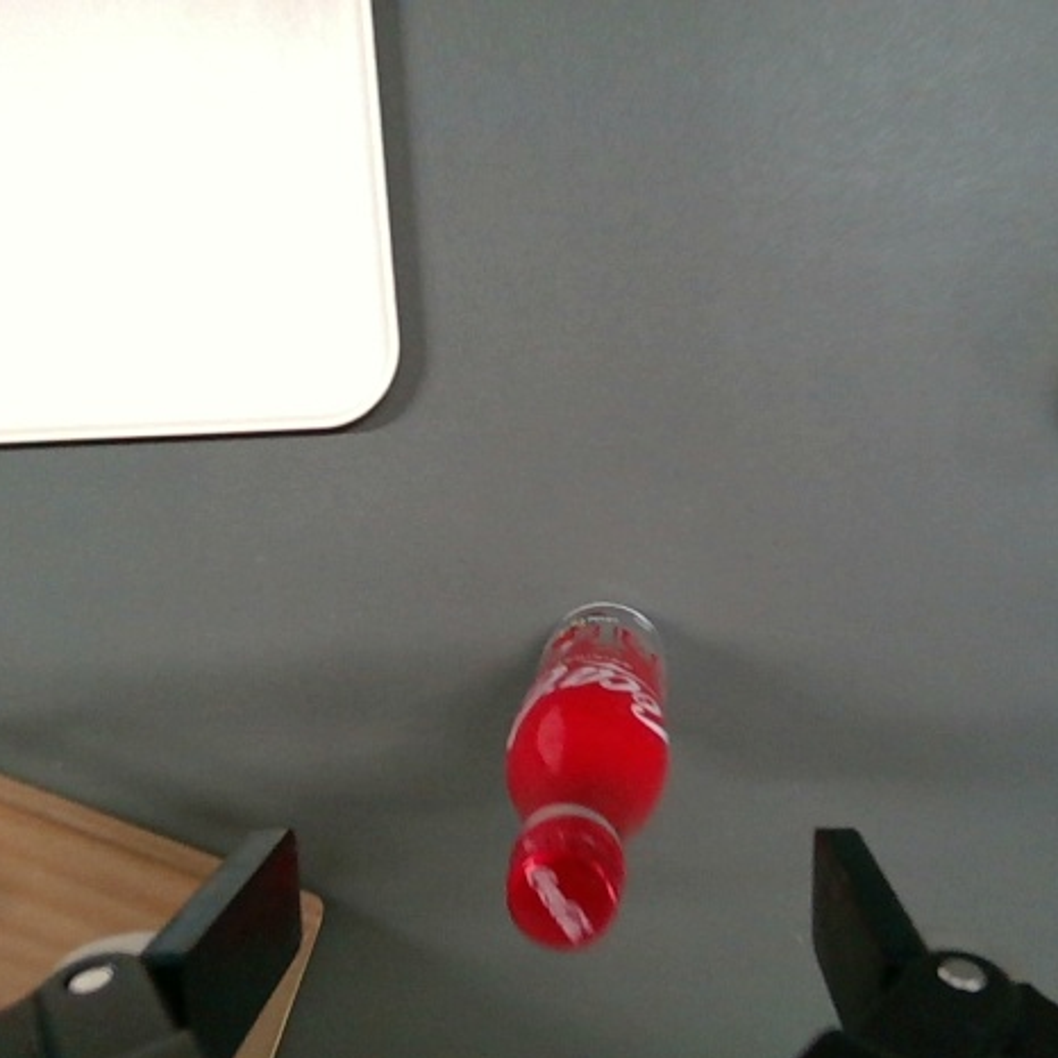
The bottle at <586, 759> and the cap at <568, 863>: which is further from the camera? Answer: the bottle
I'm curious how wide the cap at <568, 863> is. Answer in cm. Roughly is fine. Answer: 3 centimetres
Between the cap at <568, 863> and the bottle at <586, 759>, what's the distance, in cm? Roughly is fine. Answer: 5 centimetres
